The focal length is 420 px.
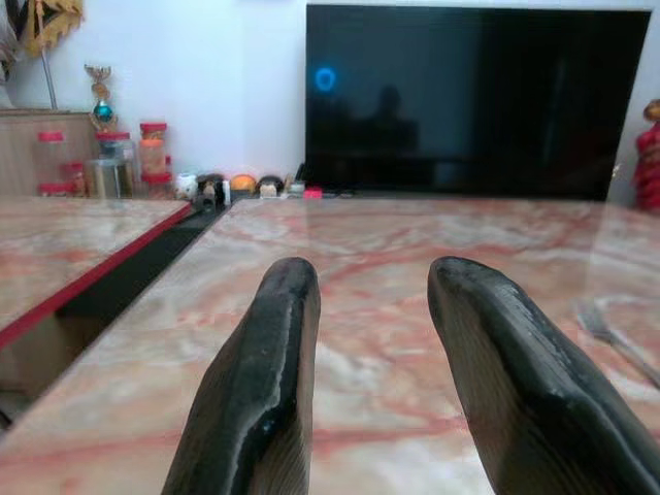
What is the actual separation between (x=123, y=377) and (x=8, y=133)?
1.23 m

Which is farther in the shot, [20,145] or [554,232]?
[20,145]

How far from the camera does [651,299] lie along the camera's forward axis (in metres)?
0.47

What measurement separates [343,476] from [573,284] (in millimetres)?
402

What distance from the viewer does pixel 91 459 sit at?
25.0cm

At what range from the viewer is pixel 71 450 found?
25.7 centimetres

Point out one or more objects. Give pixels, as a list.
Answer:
- dark television screen (474, 98)

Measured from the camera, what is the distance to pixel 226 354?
65mm

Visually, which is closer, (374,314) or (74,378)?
(74,378)

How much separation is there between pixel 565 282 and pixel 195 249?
0.51 m

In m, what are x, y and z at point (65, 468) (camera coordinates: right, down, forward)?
(-0.157, 0.133, 0.243)

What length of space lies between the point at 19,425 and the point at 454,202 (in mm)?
851

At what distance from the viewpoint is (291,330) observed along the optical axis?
66 millimetres

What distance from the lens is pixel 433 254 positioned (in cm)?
59.9

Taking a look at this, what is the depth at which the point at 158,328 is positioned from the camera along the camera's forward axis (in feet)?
1.30

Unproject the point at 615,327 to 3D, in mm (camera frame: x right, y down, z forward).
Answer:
(280, 82, 404)

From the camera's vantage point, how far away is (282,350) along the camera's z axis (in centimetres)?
6.3

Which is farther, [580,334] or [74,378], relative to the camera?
[580,334]
